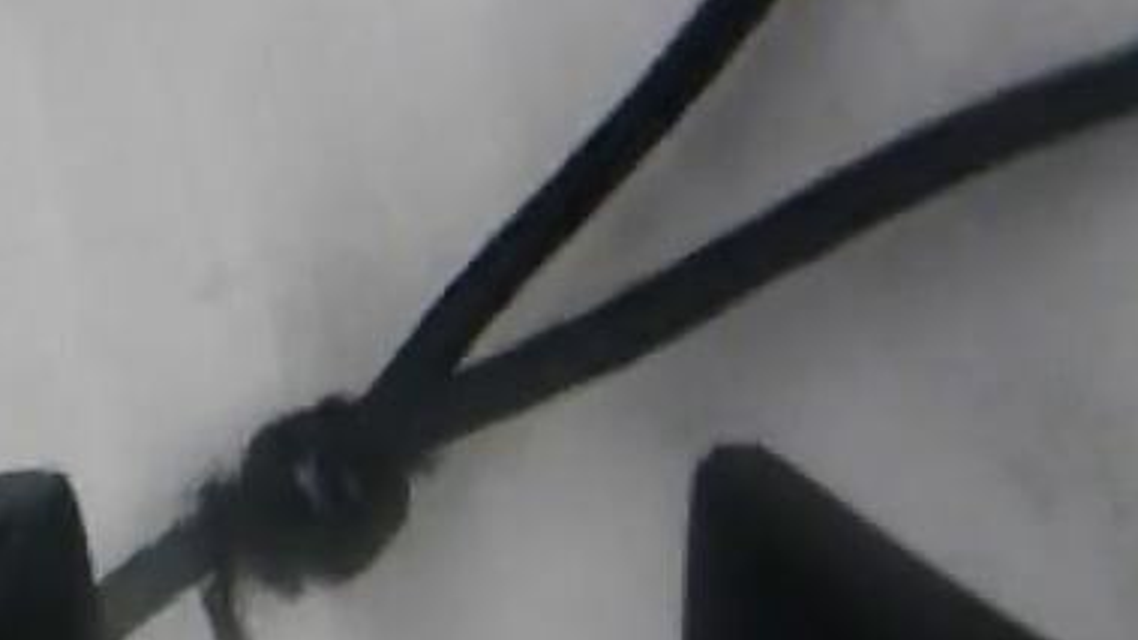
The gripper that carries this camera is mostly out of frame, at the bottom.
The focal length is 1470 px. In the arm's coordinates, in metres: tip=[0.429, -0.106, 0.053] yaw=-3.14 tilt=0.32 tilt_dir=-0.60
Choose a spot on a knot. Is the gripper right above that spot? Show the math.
Knot: pixel (313, 491)
Going straight down, the gripper lands at: (525, 399)
Gap right in the image: about -0.027 m
Gap up in the image: about -0.014 m
Image right, in the arm's axes = (cos(yaw), sin(yaw)) = (cos(-3.14), sin(-3.14)) = (-1.000, -0.002)
Image up, in the arm's axes = (-sin(yaw), cos(yaw)) = (0.002, -1.000)
Move = gap right * image right + gap up * image up = -0.027 * (-1.000, -0.002) + (-0.014) * (0.002, -1.000) = (0.027, 0.014) m
New position = tip + move = (0.429, -0.106) + (0.027, 0.014) = (0.456, -0.092) m
Length of the move = sqrt(0.027^2 + 0.014^2) = 0.030 m
Lined up (within 0.02 m)? 0.030 >= 0.02, so no
